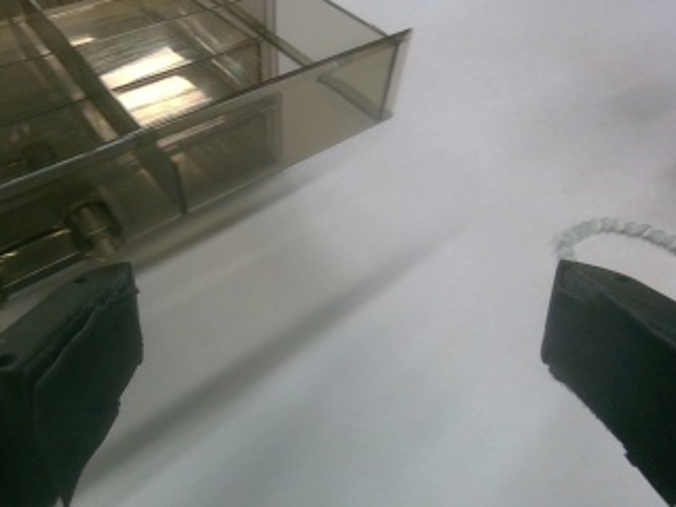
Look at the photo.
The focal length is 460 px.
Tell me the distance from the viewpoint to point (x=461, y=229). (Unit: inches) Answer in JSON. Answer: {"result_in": 8.7}
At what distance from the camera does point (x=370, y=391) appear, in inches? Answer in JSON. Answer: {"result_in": 6.4}
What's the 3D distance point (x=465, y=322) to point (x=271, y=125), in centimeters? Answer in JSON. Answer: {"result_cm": 11.3}
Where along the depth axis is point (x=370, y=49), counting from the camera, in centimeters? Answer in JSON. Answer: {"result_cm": 12.6}
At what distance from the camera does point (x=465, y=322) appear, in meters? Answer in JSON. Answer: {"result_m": 0.186}
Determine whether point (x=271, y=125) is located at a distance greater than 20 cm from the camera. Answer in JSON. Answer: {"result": false}
